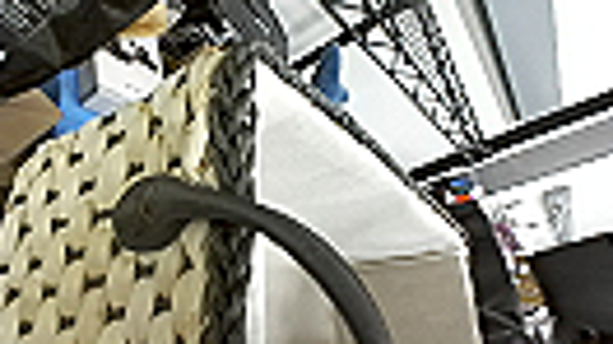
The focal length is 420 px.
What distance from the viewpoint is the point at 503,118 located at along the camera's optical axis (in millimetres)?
1347

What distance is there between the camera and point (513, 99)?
122.0cm

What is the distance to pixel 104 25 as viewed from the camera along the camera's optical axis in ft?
1.133

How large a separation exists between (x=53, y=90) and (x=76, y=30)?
18.2 centimetres

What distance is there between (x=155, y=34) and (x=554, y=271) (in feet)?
6.277

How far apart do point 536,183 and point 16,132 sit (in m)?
2.267

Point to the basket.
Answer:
[90, 276]

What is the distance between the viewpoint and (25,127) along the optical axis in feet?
1.278

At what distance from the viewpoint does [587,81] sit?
125.8cm

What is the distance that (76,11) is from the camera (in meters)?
0.331

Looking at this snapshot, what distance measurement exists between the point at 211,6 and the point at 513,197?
205.9cm

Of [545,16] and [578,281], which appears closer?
[545,16]

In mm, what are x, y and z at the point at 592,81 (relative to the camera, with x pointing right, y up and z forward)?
(831, 262, 1265)

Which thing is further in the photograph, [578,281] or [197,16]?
[578,281]

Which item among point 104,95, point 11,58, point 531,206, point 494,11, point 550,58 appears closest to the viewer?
point 11,58

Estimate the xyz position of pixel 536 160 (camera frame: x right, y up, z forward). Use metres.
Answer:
(1.003, 0.048, 1.869)

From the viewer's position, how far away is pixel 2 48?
12.99 inches

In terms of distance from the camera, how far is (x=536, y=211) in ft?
8.376
